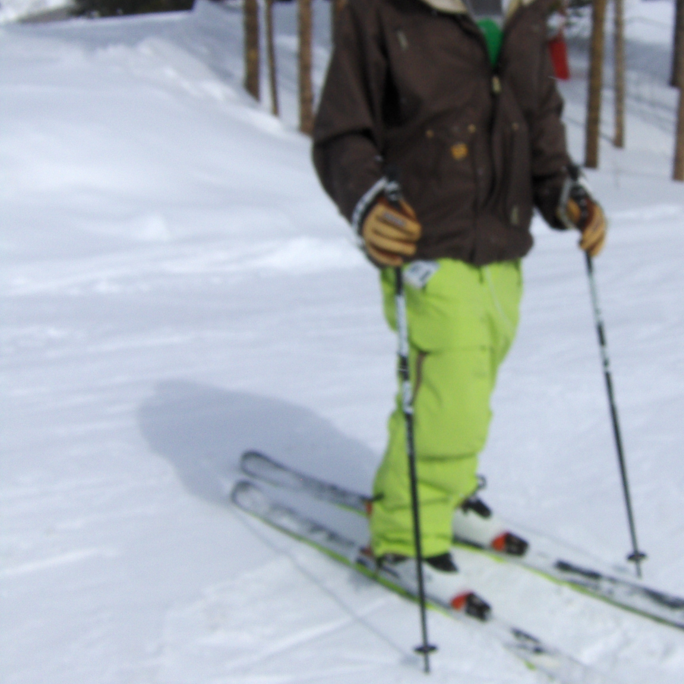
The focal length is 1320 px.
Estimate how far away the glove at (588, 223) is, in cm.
305.0
